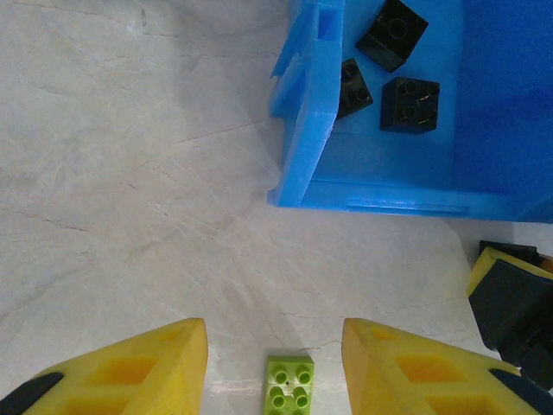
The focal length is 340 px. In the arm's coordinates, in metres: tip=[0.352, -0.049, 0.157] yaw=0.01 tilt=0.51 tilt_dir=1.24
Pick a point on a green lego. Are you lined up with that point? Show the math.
Green lego: pixel (289, 382)
Spot straight below the gripper: (235, 266)
Offset right in the image ≈ 0.034 m
Offset up in the image ≈ -0.078 m
Image right, in the arm's axes = (cos(yaw), sin(yaw)) = (cos(0.01), sin(0.01)) = (1.000, 0.010)
Image up, in the arm's axes = (-sin(yaw), cos(yaw)) = (-0.010, 1.000)
Move = offset right * image right + offset up * image up = 0.034 * (1.000, 0.010) + (-0.078) * (-0.010, 1.000) = (0.035, -0.078) m
Target = tip + move = (0.352, -0.049) + (0.035, -0.078) = (0.387, -0.127) m
Length of the move = sqrt(0.035^2 + (-0.078)^2) = 0.085 m
Lined up (within 0.02 m)? 0.085 >= 0.02, so no
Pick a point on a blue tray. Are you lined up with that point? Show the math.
Blue tray: pixel (485, 164)
Spot straight below the gripper: (235, 266)
Offset right in the image ≈ 0.159 m
Offset up in the image ≈ 0.064 m
Image right, in the arm's axes = (cos(yaw), sin(yaw)) = (cos(0.01), sin(0.01)) = (1.000, 0.010)
Image up, in the arm's axes = (-sin(yaw), cos(yaw)) = (-0.010, 1.000)
Move = offset right * image right + offset up * image up = 0.159 * (1.000, 0.010) + 0.064 * (-0.010, 1.000) = (0.158, 0.066) m
Target = tip + move = (0.352, -0.049) + (0.158, 0.066) = (0.510, 0.017) m
Length of the move = sqrt(0.158^2 + 0.066^2) = 0.171 m
Lined up (within 0.02 m)? 0.171 >= 0.02, so no
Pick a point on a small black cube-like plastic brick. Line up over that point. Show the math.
Small black cube-like plastic brick: pixel (390, 39)
Spot straight below the gripper: (235, 266)
Offset right in the image ≈ 0.099 m
Offset up in the image ≈ 0.147 m
Image right, in the arm's axes = (cos(yaw), sin(yaw)) = (cos(0.01), sin(0.01)) = (1.000, 0.010)
Image up, in the arm's axes = (-sin(yaw), cos(yaw)) = (-0.010, 1.000)
Move = offset right * image right + offset up * image up = 0.099 * (1.000, 0.010) + 0.147 * (-0.010, 1.000) = (0.098, 0.148) m
Target = tip + move = (0.352, -0.049) + (0.098, 0.148) = (0.450, 0.099) m
Length of the move = sqrt(0.098^2 + 0.148^2) = 0.178 m
Lined up to begin with (within 0.02 m)? 0.178 >= 0.02, so no
